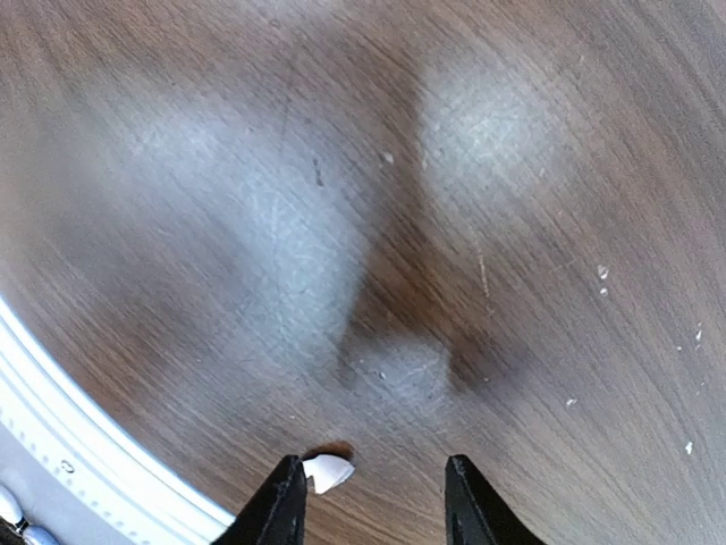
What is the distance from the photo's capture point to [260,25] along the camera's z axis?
78 millimetres

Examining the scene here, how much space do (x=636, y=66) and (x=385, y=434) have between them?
0.13 metres

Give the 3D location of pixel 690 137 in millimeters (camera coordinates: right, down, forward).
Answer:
(85, -35, 73)

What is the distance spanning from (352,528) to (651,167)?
173 mm

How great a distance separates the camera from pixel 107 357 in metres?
0.12

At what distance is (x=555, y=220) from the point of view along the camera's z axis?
0.09 m

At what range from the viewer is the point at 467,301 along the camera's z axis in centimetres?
9.7

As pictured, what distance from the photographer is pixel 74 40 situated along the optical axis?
81 millimetres

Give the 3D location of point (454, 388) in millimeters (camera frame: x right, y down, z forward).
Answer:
(25, 35, 108)

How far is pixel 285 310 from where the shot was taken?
0.10m

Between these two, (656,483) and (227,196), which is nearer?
(227,196)

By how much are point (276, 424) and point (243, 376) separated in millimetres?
21

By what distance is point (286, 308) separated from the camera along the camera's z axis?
4.10 inches

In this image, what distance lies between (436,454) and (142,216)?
12.1cm

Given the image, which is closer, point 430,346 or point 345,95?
point 345,95

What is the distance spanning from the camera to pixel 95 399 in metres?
0.14

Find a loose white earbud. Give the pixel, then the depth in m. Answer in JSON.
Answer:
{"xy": [329, 470], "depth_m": 0.124}
